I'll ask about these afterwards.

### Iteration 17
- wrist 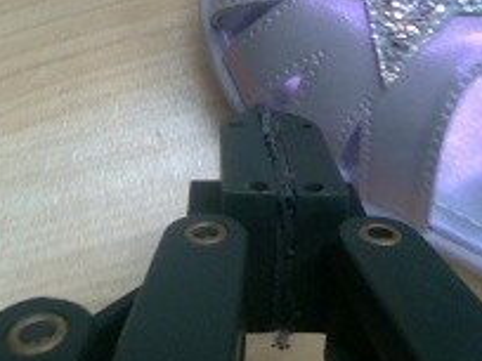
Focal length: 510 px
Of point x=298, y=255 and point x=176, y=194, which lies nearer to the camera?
point x=298, y=255
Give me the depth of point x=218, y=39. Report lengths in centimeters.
13.3 cm
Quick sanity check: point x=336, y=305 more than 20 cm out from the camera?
no
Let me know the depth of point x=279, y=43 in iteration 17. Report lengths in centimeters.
12.2 cm

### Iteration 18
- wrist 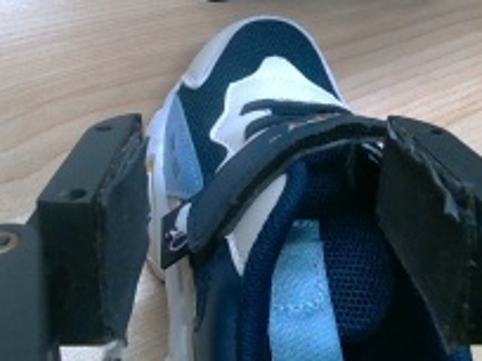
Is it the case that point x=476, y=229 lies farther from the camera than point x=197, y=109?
no
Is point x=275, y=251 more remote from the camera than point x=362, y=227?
no
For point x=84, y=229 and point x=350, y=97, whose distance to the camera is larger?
point x=350, y=97

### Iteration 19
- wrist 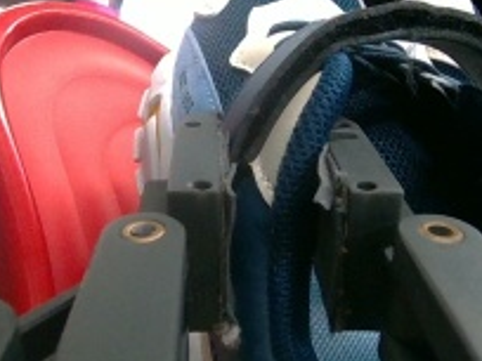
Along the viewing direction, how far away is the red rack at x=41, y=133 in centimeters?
20.5 cm
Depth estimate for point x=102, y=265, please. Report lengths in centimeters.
7.0 cm
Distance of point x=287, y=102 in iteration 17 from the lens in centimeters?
11.0 cm
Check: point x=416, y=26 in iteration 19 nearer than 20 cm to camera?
yes
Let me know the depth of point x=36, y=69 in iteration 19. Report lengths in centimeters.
21.8 cm
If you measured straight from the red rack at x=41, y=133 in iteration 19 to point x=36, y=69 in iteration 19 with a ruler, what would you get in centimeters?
3.3 cm
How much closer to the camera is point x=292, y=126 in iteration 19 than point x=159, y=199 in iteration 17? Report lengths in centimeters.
3.3 cm
